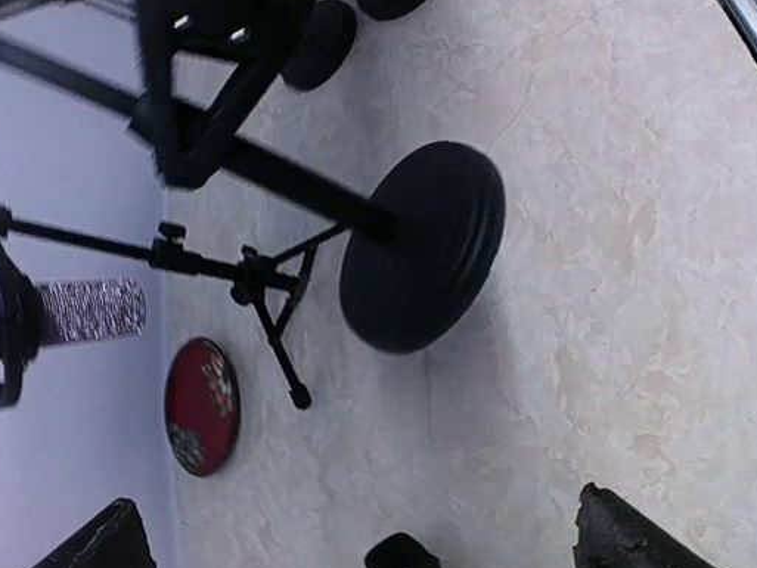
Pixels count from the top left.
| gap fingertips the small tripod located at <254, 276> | 35 centimeters |
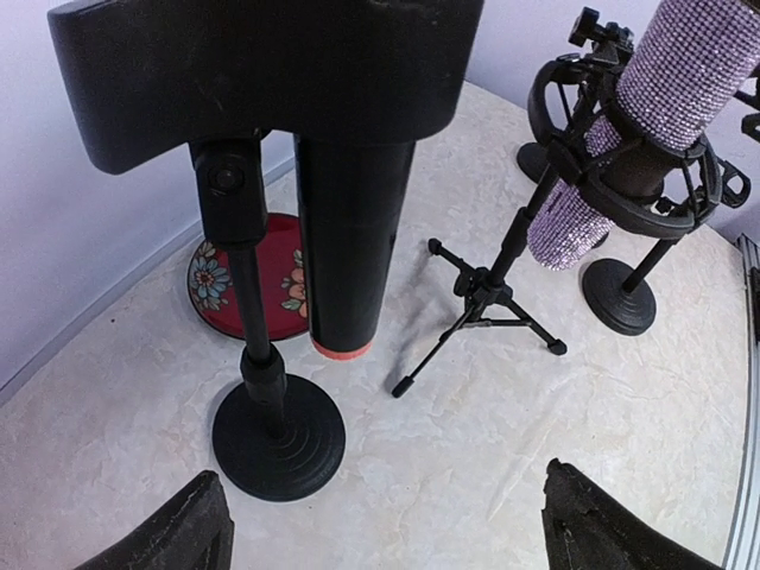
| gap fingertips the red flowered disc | 35 centimeters |
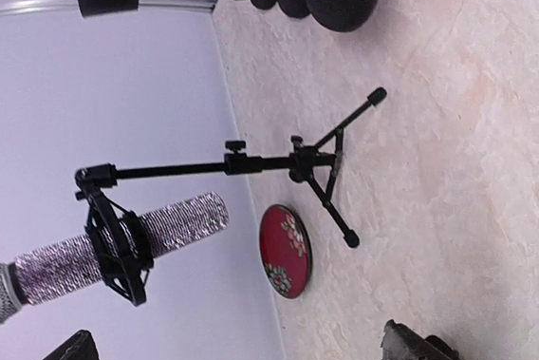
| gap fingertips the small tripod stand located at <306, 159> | 30 centimeters |
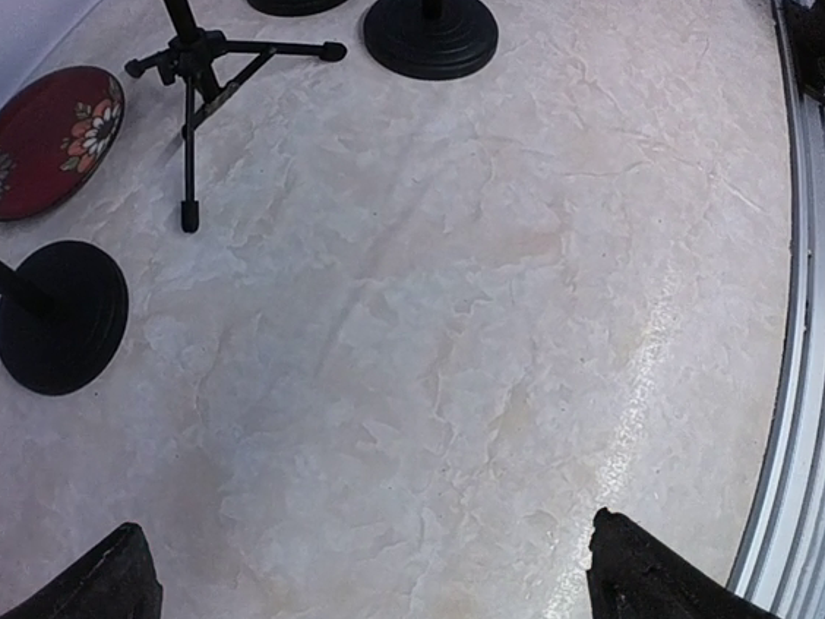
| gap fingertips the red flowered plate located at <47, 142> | 43 centimeters |
